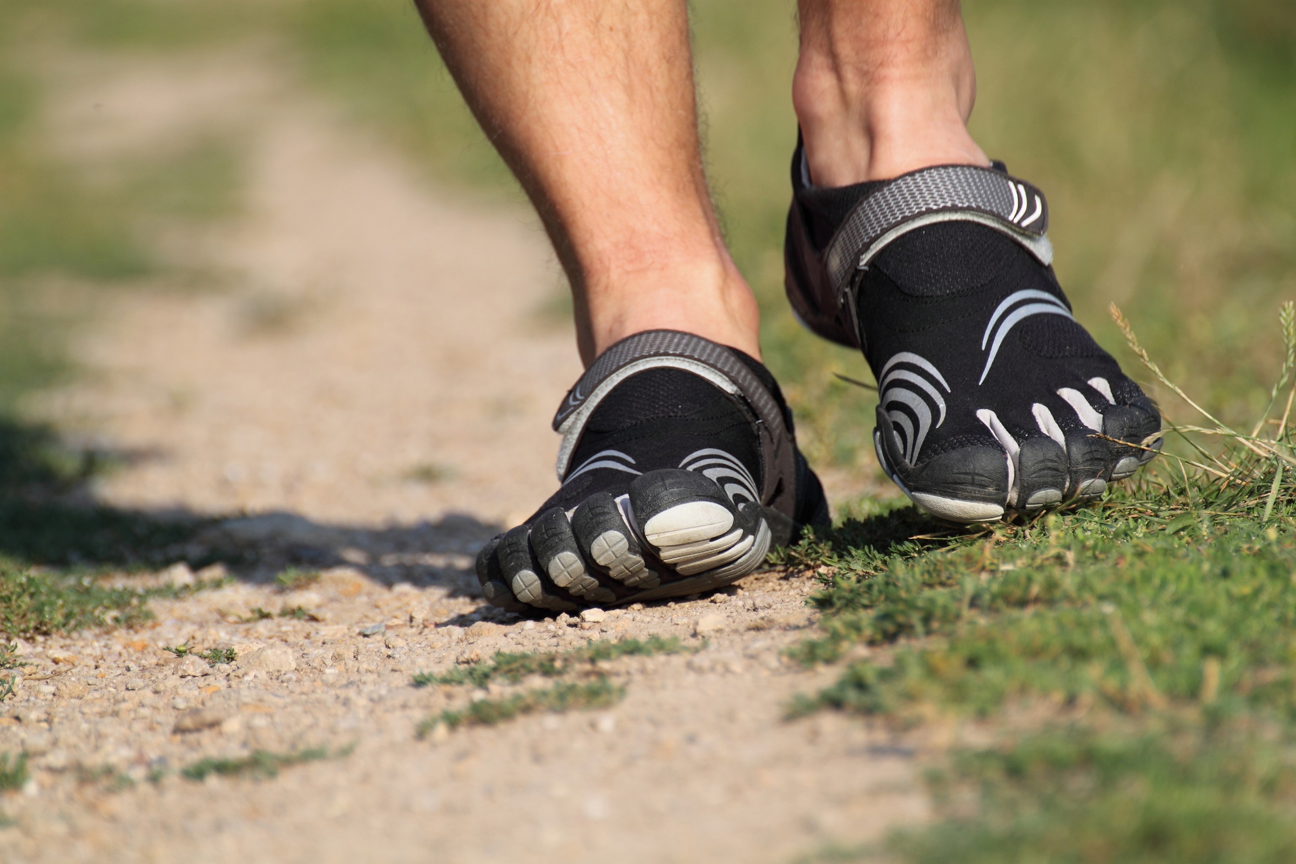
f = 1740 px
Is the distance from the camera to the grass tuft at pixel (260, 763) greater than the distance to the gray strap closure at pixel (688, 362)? no
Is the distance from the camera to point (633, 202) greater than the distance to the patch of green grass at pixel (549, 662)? yes
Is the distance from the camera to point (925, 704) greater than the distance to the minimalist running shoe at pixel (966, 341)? no
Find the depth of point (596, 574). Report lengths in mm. 669 millimetres
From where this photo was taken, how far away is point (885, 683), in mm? 552 millimetres
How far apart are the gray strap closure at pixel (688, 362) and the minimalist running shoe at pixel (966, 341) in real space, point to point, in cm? 11.5 centimetres
